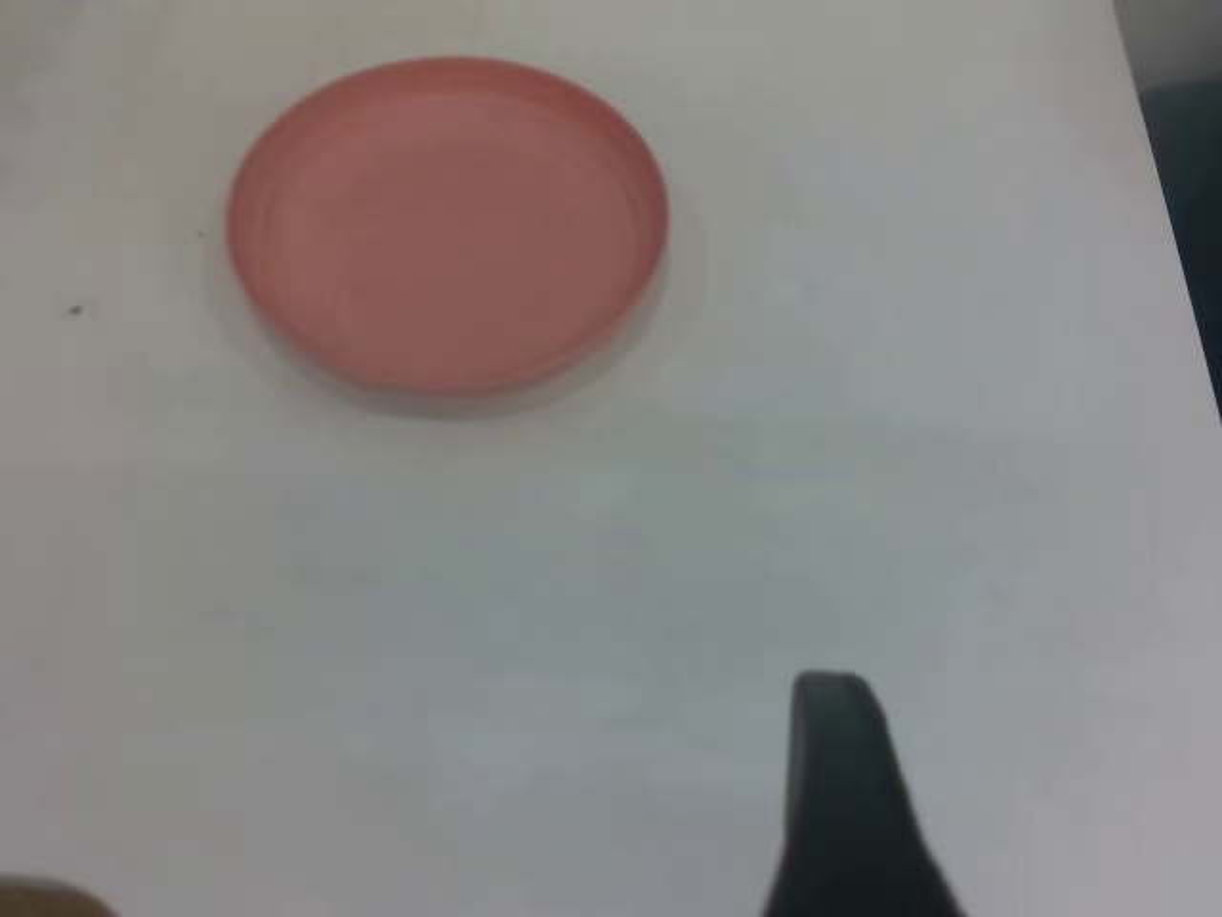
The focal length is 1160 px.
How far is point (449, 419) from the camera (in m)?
0.504
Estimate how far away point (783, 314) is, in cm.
54.1
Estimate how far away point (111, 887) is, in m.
0.400
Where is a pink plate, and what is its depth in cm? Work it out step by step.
Pixel: (449, 224)
Opposite edges: (226, 227), (667, 227)
Size in the image = 667 - 226 = 441 px
Actual size ≈ 20.3 cm
Depth = focal length * actual size / size in the image = 1160 * 20.3 / 441 = 53.4 cm
